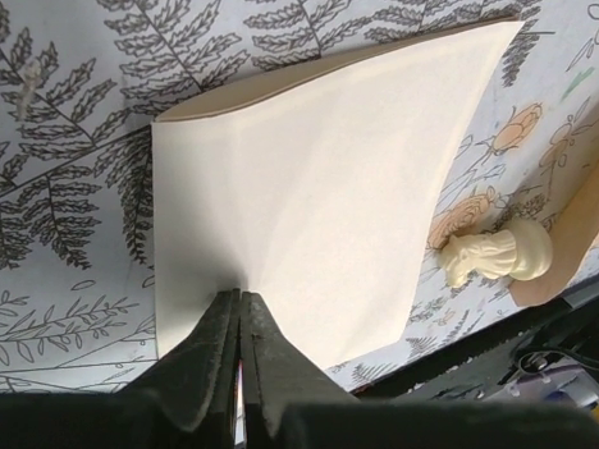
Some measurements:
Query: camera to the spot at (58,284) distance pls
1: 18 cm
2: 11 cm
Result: 2
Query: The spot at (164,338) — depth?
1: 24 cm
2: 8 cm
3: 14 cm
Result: 3
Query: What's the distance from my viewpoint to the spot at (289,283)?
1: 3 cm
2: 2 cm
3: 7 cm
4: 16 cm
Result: 4
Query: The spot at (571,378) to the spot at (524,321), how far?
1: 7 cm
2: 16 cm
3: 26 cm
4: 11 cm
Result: 3
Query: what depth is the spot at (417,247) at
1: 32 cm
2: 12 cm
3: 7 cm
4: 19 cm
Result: 4
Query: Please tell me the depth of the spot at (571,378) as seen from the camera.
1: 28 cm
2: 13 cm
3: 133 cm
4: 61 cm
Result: 4
